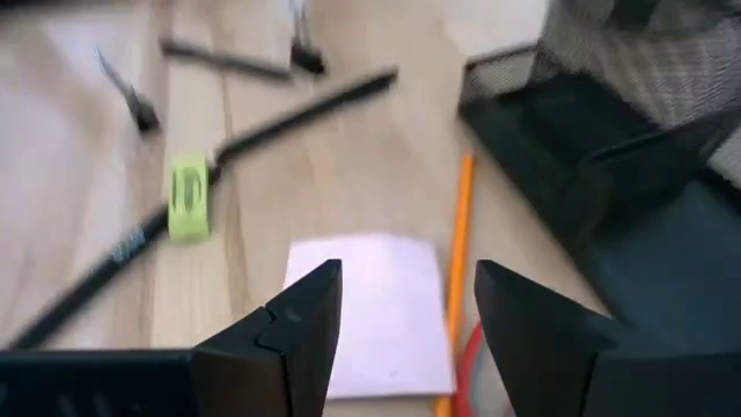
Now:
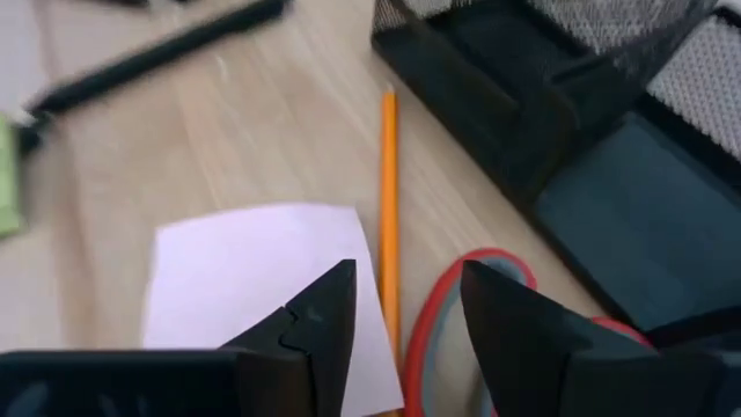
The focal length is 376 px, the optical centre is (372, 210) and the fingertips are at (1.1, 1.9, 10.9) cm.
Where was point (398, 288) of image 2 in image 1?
[461, 310]
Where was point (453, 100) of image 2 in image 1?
[521, 163]
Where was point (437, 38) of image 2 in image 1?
[504, 113]
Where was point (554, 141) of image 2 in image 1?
[598, 204]
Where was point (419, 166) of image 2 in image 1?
[489, 213]
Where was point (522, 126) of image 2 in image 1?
[574, 190]
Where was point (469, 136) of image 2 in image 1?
[533, 192]
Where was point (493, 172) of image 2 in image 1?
[552, 223]
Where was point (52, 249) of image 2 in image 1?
[224, 252]
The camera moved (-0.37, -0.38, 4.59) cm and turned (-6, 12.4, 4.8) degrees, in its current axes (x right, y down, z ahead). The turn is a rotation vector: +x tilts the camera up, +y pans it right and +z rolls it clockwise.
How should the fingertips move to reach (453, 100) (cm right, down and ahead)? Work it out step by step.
In image 1: (521, 163)
Lens distortion: small
Corrected for the turn = (521, 163) rotated by (6, -12.4, -4.8) degrees = (429, 118)
Shift in x = 429 - 453 = -24 px
Pixels from centre = 429 - 372 = 57 px
Depth = (focal length · move right - pixels from centre · move ahead) / shift = (376 · (-0.37) - 57 · 4.59) / (-24) = (-139.12 - 261.63) / (-24) = -400.75 / (-24) = 16.7 cm
Right of the camera = (x - centre x) · depth / focal length = (453 - 372) · 16.7 / 376 = 3.6 cm
Down from the camera = (y - centre y) · depth / focal length = (100 - 210) · 16.7 / 376 = -4.9 cm
From the fingertips = (right, down, depth) - fingertips = (3.6, -4.9, 16.7) - (1.1, 1.9, 10.9) = (2.5, -6.8, 5.8) cm
Between the fingers? no
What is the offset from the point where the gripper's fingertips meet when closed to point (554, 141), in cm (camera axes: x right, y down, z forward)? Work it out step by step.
In image 1: (598, 204)
Lens distortion: small
Corrected for the turn = (598, 204) rotated by (6, -12.4, -4.8) degrees = (497, 153)
Shift in x = 497 - 554 = -57 px
Pixels from centre = 497 - 372 = 125 px
Depth = (focal length · move right - pixels from centre · move ahead) / shift = (376 · (-0.37) - 125 · 4.59) / (-57) = (-139.12 - 573.75) / (-57) = -712.87 / (-57) = 12.5 cm
Right of the camera = (x - centre x) · depth / focal length = (554 - 372) · 12.5 / 376 = 6.1 cm
Down from the camera = (y - centre y) · depth / focal length = (141 - 210) · 12.5 / 376 = -2.3 cm
From the fingertips = (right, down, depth) - fingertips = (6.1, -2.3, 12.5) - (1.1, 1.9, 10.9) = (5.0, -4.2, 1.6) cm
Between the fingers? no
